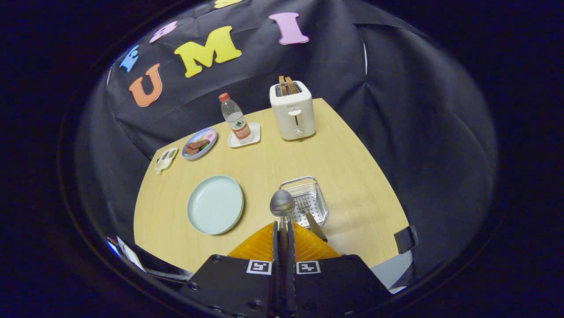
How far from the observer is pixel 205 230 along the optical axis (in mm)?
310

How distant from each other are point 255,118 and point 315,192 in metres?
0.514

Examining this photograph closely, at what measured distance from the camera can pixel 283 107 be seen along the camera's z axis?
0.368 meters

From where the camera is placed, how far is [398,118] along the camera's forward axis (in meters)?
0.513

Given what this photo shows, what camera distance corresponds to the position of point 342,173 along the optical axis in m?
0.369

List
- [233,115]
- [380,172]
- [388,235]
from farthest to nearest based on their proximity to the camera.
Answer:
[233,115]
[380,172]
[388,235]

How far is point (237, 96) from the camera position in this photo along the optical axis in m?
0.696

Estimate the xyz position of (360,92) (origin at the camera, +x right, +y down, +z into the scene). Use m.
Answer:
(0.468, -0.497, 0.699)

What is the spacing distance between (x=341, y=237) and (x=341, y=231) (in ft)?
0.053

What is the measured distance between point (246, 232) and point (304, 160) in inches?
11.24

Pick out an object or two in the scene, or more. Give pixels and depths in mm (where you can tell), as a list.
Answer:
- white toaster [292, 111]: 377 mm
- small white divided dish [166, 159]: 575 mm
- pale green plate [215, 204]: 374 mm
- water bottle [235, 118]
- wire cutlery holder [306, 198]
- white square coaster [256, 134]: 551 mm

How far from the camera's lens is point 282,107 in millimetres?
368

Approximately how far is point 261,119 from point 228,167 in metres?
0.309

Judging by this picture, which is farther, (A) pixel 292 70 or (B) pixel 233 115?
(A) pixel 292 70

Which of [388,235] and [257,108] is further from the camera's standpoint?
[257,108]

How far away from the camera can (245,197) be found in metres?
0.379

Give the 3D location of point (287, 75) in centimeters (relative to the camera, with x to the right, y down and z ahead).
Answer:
(0.5, -54.3, 64.9)

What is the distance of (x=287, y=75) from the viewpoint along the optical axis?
0.646 meters
